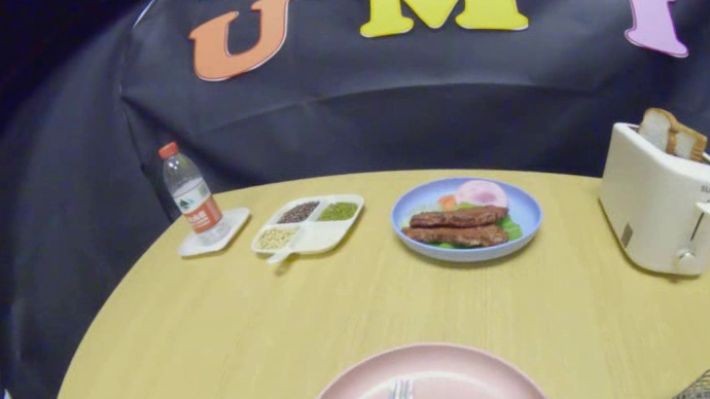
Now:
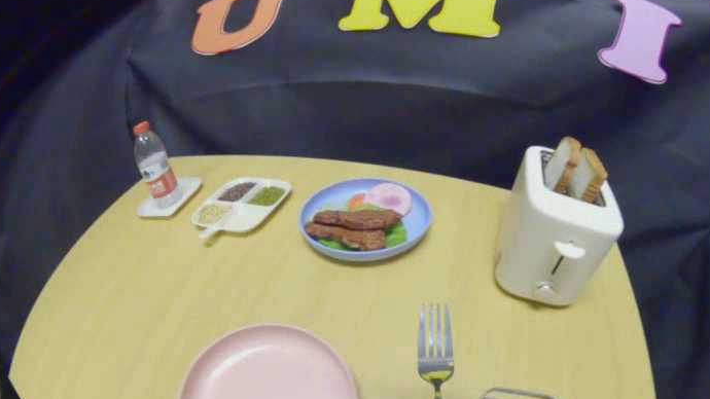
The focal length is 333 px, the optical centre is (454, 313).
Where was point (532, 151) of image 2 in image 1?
[620, 127]
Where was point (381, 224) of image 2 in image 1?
[493, 218]
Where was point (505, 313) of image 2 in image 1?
[650, 291]
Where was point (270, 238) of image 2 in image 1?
[358, 253]
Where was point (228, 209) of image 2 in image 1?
[295, 230]
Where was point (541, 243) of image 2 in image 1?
[683, 206]
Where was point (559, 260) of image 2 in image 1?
[698, 223]
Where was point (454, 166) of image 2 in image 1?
[520, 162]
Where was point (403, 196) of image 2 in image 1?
[496, 191]
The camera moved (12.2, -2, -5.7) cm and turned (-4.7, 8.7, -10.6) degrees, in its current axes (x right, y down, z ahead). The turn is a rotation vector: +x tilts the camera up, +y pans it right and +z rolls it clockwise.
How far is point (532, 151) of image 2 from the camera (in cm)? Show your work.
Same point in image 1: (620, 127)
Lens distortion: too large to triangulate
Depth: about 42.7 cm
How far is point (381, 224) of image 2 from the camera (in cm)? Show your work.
Same point in image 1: (493, 218)
Lens distortion: too large to triangulate
Depth: about 45.3 cm
